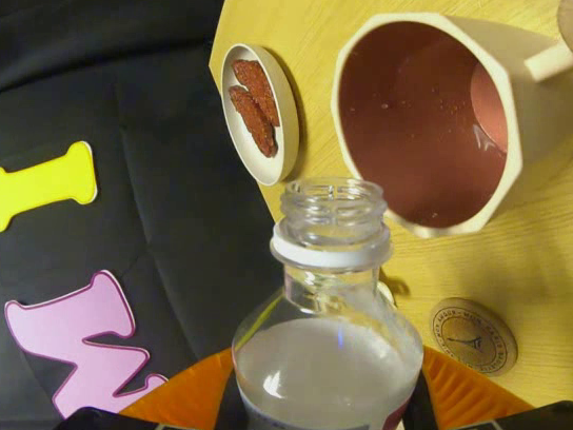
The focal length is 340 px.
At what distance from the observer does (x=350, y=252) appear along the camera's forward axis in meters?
0.086

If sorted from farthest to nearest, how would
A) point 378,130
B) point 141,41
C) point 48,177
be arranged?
point 141,41 > point 48,177 > point 378,130

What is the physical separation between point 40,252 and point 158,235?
0.273m

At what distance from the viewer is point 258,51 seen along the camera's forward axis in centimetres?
33.8

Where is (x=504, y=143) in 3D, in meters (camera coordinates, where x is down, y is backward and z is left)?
(-0.045, -0.157, -0.117)

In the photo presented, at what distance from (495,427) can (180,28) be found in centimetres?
101.7

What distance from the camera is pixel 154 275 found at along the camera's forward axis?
23.73 inches

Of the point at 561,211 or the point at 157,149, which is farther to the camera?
the point at 157,149

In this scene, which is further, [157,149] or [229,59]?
[157,149]

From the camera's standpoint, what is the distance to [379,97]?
0.131 m

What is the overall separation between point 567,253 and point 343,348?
15.9 centimetres

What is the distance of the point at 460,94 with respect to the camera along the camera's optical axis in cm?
15.7

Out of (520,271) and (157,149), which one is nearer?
(520,271)

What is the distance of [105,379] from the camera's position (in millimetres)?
514

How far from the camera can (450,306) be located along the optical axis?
255mm

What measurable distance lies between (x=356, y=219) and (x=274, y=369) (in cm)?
5.5

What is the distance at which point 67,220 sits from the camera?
0.606m

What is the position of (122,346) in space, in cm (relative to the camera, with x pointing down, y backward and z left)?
(27.5, -54.4, 31.0)

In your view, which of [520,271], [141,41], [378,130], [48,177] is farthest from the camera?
[141,41]

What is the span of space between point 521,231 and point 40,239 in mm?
775

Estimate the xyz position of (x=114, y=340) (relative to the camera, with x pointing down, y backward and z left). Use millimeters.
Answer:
(265, -544, 327)

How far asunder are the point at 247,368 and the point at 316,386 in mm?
24

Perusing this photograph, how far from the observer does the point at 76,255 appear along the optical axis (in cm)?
58.6
